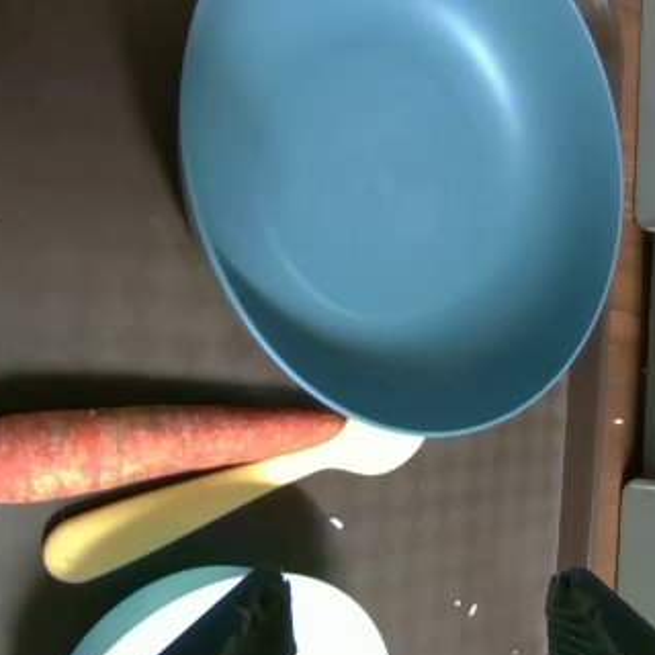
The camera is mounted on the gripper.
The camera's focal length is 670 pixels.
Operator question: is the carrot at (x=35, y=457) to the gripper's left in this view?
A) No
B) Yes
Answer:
B)
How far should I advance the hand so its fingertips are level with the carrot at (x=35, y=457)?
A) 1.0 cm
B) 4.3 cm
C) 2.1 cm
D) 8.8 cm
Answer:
D)
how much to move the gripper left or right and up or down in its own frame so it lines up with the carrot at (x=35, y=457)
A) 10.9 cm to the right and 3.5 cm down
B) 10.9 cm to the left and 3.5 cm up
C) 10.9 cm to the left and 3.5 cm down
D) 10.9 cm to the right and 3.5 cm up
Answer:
C)
